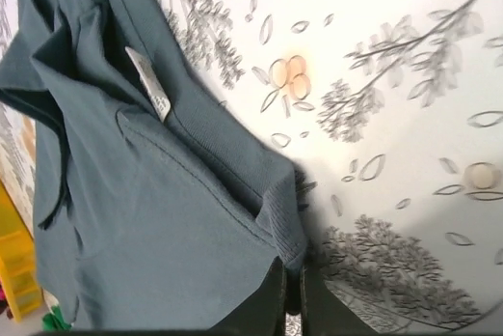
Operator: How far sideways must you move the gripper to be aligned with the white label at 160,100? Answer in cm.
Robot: 6.2 cm left
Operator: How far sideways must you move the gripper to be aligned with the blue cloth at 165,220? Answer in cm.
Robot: 7.4 cm left
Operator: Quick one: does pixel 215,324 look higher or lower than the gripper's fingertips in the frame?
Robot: lower
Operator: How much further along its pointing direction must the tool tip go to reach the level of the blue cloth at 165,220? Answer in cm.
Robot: 5.2 cm
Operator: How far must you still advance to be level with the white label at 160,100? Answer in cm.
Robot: 6.7 cm
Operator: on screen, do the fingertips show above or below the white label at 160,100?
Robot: below
